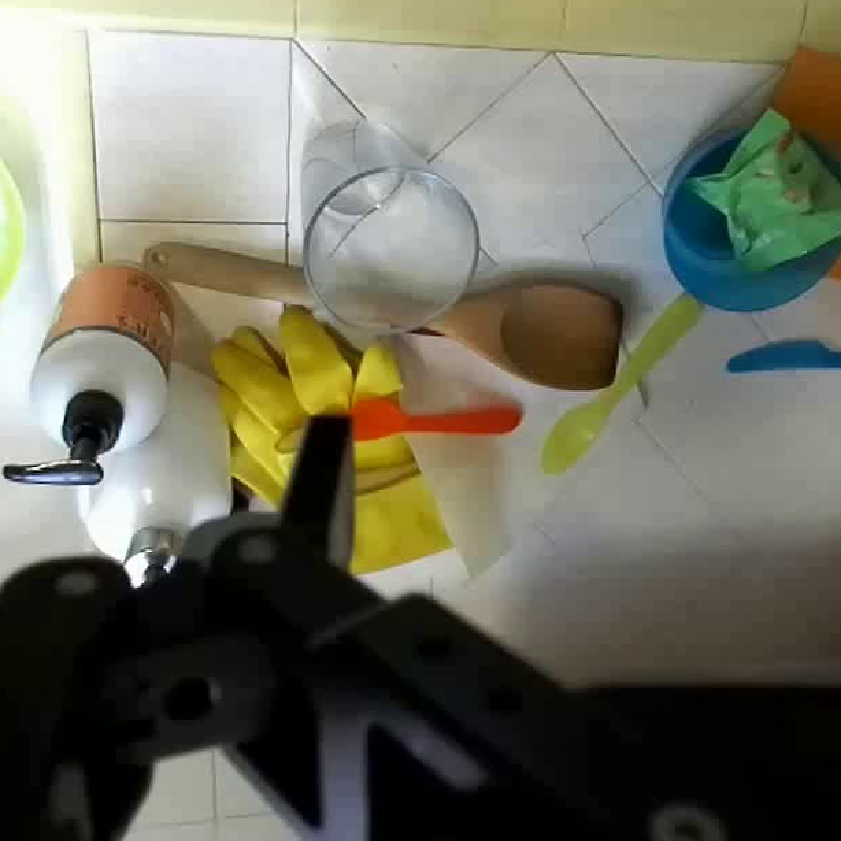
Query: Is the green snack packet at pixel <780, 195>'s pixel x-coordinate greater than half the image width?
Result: yes
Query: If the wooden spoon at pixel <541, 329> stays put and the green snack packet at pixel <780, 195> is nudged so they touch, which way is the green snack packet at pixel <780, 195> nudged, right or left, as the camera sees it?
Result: left
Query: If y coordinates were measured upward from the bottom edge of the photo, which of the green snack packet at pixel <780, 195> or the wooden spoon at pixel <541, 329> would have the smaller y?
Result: the wooden spoon
